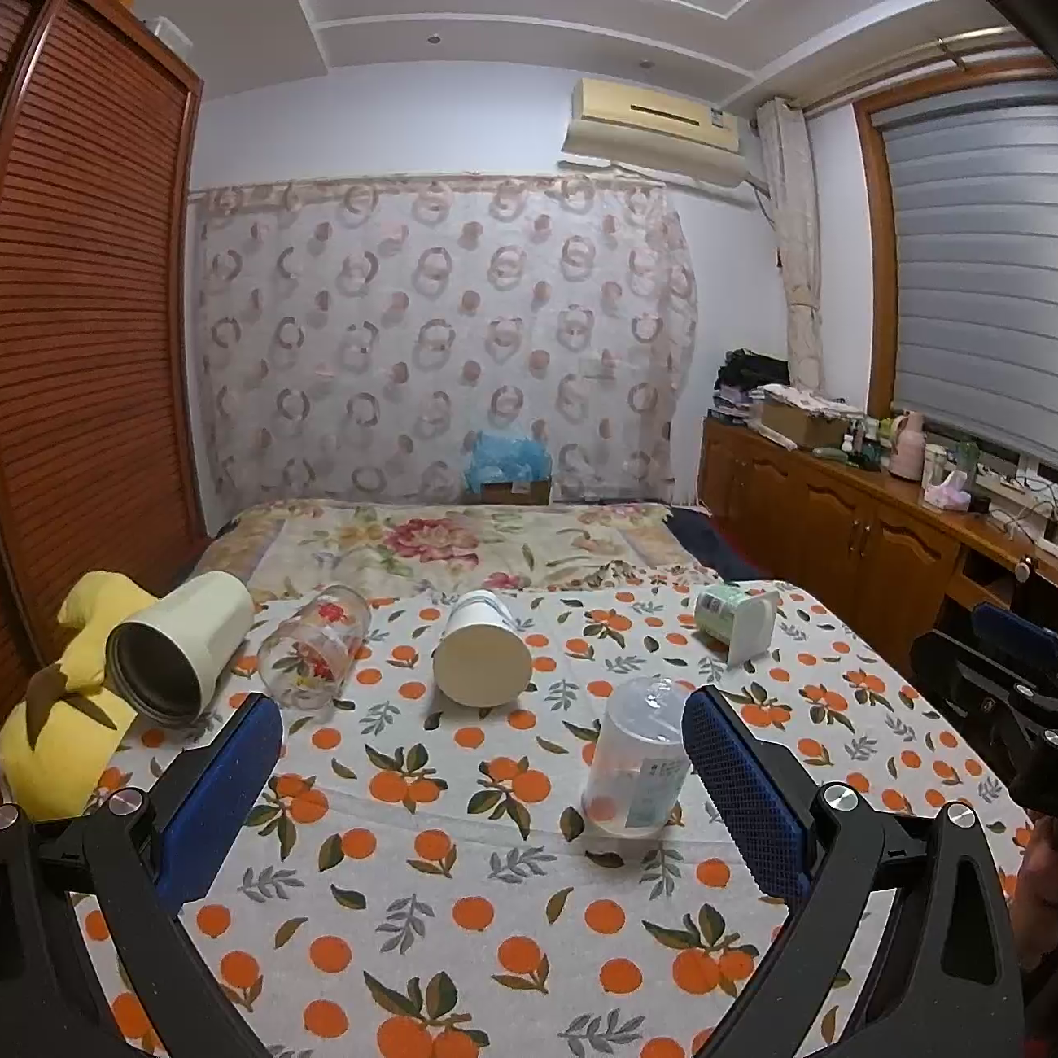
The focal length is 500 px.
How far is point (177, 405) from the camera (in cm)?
112.9
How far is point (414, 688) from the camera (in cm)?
37.9
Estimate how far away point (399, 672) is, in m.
0.40
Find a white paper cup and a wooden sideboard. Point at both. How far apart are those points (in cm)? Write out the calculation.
White paper cup: at (482, 659), depth ≈ 34.7 cm
Wooden sideboard: at (893, 563), depth ≈ 111.8 cm
Difference across the image ≈ 121.3 cm
Depth difference = 111.8 − 34.7 = 77.1 cm
Distance = √(difference across the image² + depth difference²) = √(121.3² + 77.1²) = 143.7 cm
